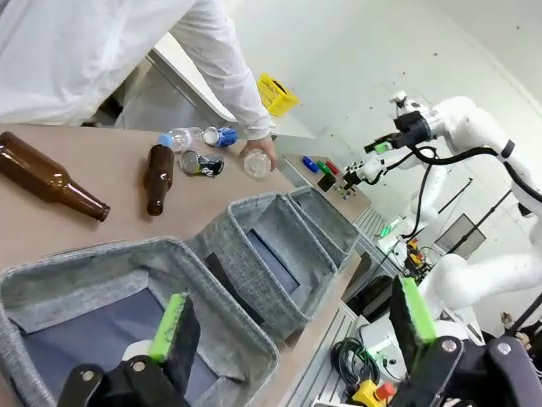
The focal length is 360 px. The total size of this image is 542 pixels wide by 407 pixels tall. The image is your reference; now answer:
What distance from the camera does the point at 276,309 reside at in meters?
0.502

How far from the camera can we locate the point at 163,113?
2.060 meters

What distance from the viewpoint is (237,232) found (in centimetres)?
50.9

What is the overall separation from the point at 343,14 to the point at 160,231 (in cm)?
295.5

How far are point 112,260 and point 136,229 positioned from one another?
0.132 meters

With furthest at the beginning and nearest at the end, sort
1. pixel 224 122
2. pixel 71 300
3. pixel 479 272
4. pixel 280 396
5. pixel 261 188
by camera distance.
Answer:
pixel 224 122 > pixel 261 188 > pixel 479 272 > pixel 280 396 > pixel 71 300

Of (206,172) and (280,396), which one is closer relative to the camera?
(280,396)

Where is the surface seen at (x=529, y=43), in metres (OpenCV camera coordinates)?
(2.103, -1.297, 2.205)

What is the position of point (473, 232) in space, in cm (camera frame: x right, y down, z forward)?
(156.7, 23.0, 250.6)

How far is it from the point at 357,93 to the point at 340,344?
275.4 cm

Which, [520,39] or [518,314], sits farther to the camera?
[518,314]

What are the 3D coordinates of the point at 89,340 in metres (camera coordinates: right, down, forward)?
(-0.194, 0.146, 0.335)

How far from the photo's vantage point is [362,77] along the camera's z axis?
10.352 ft

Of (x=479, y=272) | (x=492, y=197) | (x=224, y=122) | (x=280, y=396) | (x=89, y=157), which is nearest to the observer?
(x=280, y=396)

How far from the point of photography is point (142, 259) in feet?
1.485

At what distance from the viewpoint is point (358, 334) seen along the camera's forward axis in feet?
3.365

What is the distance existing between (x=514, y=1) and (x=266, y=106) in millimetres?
2137

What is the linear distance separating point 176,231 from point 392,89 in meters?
2.984

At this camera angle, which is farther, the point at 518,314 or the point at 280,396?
the point at 518,314

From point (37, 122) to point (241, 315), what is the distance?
451 millimetres

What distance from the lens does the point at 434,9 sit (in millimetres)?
2780

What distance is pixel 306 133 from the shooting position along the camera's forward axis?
9.085 ft

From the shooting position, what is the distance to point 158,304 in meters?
0.448
